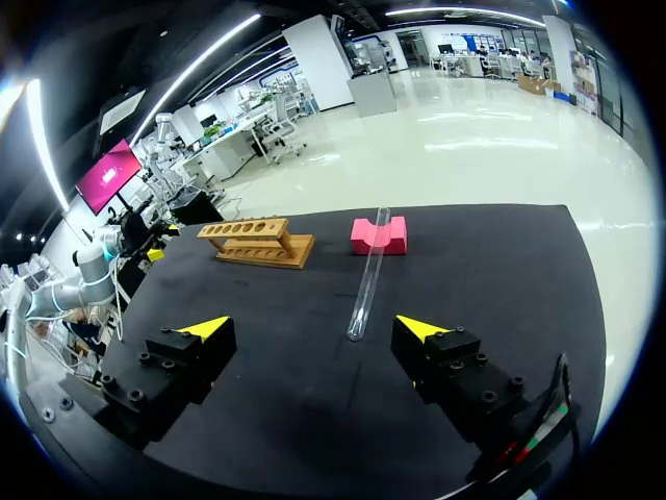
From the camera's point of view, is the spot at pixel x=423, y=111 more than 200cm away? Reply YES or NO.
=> YES
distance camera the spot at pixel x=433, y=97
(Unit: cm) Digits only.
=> 301.5
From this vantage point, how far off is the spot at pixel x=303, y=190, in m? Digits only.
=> 2.244
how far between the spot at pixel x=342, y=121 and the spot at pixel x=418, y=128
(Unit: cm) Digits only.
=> 161.1
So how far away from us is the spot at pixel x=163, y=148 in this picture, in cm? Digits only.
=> 203.2
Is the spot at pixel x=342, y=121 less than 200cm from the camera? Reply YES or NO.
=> NO
